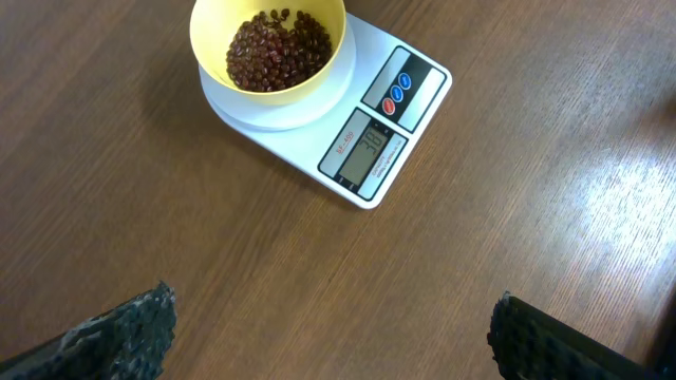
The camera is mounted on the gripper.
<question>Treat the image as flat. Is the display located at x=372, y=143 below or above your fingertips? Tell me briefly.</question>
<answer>The display located at x=372, y=143 appears above the fingertips in the image.</answer>
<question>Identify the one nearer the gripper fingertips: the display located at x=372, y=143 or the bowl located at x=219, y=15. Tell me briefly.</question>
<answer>closer: the display</answer>
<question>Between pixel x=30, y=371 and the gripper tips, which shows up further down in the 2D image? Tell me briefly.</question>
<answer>In the 2D image, pixel x=30, y=371 appears further down.</answer>
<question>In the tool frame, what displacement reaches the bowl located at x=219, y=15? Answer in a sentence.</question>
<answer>The gripper should go 9.8 cm to the left, 7.9 cm up and 24.5 cm forward.</answer>
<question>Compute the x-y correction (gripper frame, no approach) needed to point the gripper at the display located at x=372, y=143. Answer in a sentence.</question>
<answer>It's 3.0 cm to the right and 2.4 cm down in the gripper's frame.</answer>
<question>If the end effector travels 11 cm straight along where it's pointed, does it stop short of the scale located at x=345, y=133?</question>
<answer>Yes.</answer>
